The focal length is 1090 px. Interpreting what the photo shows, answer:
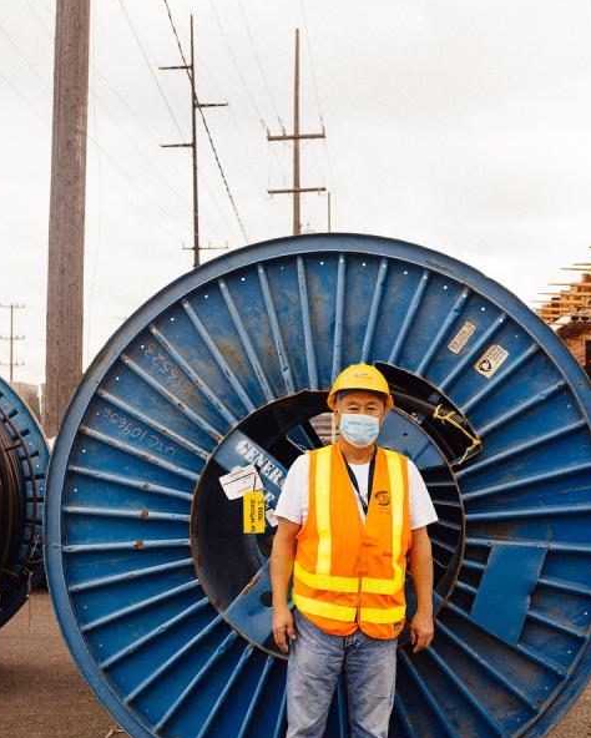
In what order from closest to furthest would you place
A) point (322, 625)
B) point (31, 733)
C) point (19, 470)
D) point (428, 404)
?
point (322, 625)
point (428, 404)
point (31, 733)
point (19, 470)

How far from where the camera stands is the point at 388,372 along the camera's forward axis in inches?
198

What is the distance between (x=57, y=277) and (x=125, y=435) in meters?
5.47

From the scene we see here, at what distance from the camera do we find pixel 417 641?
455 cm

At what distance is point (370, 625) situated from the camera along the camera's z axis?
14.5 feet

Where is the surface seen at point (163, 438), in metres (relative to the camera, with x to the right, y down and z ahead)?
(-0.62, 0.33, 5.15)

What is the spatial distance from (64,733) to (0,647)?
3.14 meters

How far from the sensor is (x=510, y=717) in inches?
187

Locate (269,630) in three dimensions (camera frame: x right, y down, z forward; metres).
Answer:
(-0.11, 1.18, 4.88)

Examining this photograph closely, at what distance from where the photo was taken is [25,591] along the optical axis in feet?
27.5

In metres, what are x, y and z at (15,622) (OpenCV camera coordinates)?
(-2.70, 2.45, 10.51)

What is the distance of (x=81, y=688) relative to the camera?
24.7 ft

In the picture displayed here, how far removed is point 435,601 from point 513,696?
525 millimetres

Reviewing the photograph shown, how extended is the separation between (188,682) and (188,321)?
5.54 ft

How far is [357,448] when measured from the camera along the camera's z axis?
4.55 metres

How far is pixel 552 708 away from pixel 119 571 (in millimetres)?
2059

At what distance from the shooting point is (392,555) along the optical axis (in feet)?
14.6

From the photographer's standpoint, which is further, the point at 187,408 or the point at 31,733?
the point at 31,733

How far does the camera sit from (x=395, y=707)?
4776 mm

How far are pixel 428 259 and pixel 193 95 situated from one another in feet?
93.6

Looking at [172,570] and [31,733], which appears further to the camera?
[31,733]

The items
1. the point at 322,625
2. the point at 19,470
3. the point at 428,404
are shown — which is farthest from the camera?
the point at 19,470
